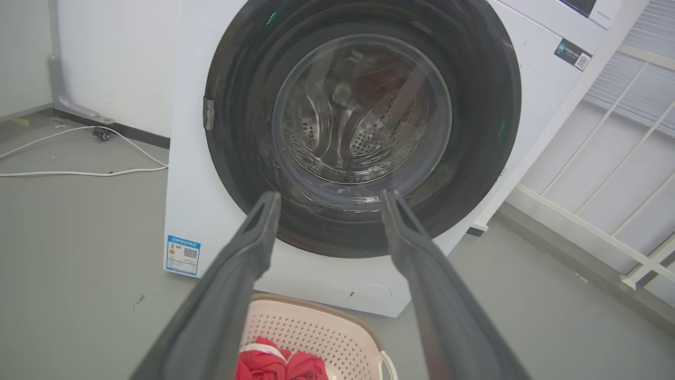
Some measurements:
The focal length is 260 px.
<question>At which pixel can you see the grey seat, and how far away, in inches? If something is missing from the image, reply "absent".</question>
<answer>absent</answer>
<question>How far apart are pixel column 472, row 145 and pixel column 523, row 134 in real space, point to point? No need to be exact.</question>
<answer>Straight line: 4 inches.</answer>
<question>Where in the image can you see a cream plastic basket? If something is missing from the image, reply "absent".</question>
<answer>column 295, row 321</answer>
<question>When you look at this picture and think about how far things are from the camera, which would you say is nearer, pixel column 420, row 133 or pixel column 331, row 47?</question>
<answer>Looks like pixel column 331, row 47.</answer>
